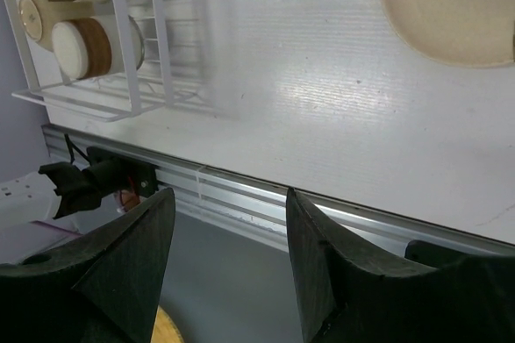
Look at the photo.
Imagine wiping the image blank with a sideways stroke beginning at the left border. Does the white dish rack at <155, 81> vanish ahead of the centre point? yes
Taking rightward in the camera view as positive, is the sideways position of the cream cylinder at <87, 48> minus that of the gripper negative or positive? negative
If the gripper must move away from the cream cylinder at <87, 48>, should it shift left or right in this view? right
